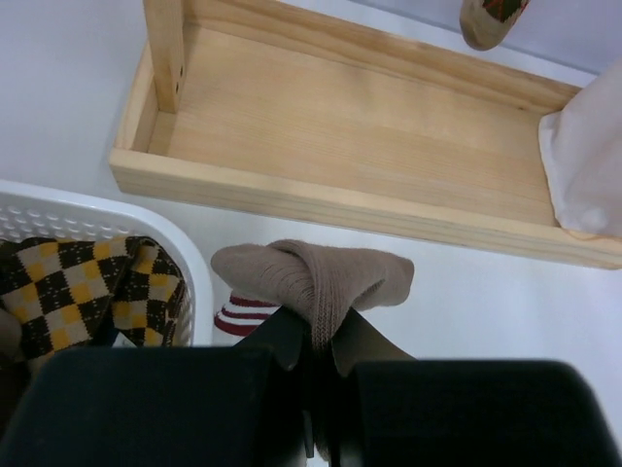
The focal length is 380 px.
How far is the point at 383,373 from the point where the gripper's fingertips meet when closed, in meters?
0.12

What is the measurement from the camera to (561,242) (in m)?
0.40

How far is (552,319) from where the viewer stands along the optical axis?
41.4 cm

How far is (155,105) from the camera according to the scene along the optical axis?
0.36m

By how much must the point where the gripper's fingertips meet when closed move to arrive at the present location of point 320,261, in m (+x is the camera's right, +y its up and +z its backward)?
(0.000, 0.012, 0.043)

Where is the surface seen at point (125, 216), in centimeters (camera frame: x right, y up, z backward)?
(-12.7, 1.2, -25.2)

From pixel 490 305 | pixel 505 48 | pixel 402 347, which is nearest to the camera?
pixel 402 347

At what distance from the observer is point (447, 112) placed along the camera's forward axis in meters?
0.48

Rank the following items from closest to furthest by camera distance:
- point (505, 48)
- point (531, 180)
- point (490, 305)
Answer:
point (490, 305), point (531, 180), point (505, 48)

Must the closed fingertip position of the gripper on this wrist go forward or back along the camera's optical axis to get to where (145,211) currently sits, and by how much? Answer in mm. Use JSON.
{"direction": "forward", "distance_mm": 107}

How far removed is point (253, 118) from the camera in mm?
405

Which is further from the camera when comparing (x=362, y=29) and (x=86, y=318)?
(x=362, y=29)

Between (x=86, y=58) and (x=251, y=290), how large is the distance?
0.39 m

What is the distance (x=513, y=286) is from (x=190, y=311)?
13.59 inches

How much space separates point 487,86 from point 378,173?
0.21 m

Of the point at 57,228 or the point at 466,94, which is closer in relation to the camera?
the point at 57,228

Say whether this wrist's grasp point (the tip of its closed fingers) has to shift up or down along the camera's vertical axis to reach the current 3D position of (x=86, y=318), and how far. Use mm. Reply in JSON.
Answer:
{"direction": "down", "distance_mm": 37}

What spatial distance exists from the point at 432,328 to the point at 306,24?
0.36 metres

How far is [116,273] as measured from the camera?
255 millimetres

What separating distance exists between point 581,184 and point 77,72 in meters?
0.58

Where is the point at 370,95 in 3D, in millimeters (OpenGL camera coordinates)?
(67, 168, -461)

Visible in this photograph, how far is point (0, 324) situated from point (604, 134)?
60.0 cm

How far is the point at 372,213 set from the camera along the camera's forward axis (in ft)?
1.17

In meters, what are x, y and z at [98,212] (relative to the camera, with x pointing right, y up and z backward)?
(-0.144, 0.014, -0.250)

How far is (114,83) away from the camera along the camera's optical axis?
38.3 centimetres

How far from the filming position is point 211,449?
0.03 meters
